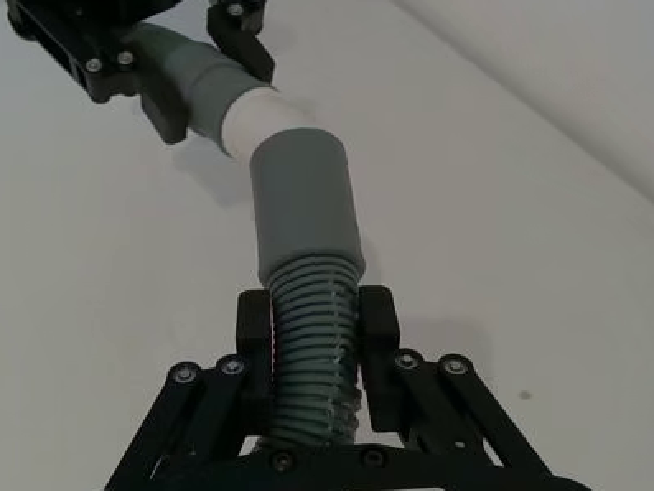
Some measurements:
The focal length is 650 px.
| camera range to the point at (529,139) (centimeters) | 43.1 |
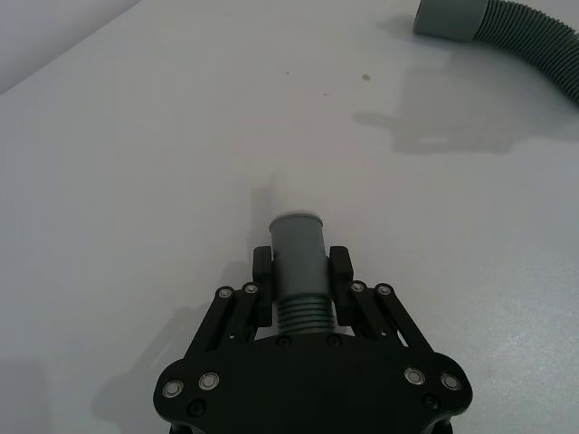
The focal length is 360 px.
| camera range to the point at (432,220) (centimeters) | 18.9 |
